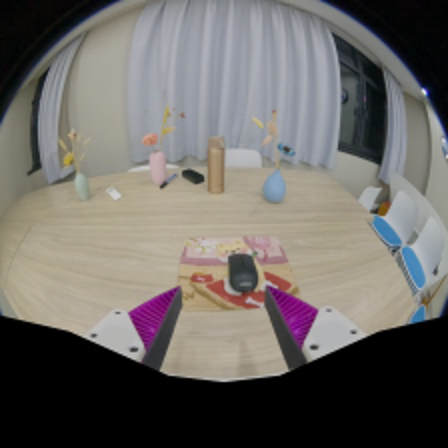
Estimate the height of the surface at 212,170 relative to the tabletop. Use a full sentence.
Relative to the tabletop, the height of the surface at 212,170 is 94 millimeters.

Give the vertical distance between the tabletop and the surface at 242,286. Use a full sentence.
Relative to the tabletop, the height of the surface at 242,286 is 30 millimeters.

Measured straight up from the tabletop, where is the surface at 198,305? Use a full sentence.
The surface at 198,305 is 0 millimeters above the tabletop.

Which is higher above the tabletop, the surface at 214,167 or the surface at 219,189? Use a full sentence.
The one that's higher is the surface at 214,167.

